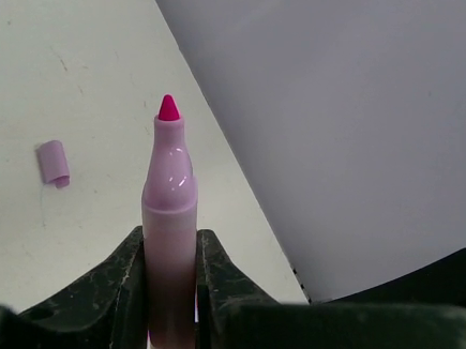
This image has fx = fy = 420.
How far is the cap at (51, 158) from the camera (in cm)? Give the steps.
Real size ≈ 4.6 cm
Edges: (48, 141), (58, 187)
Size in pixels = √((58 − 48)² + (187 − 141)²) = 47 px
Distance from the camera = focal length × real size ÷ size in pixels = 420 × 4.6 ÷ 47 = 41.1 cm
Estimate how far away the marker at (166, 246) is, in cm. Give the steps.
Real size ≈ 1.4 cm
Edges: (144, 246), (195, 246)
Size in pixels = 195 − 144 = 51 px
Distance from the camera = focal length × real size ÷ size in pixels = 420 × 1.4 ÷ 51 = 11.5 cm
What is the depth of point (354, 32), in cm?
62.8
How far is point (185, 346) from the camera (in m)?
0.136
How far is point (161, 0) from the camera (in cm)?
78.0
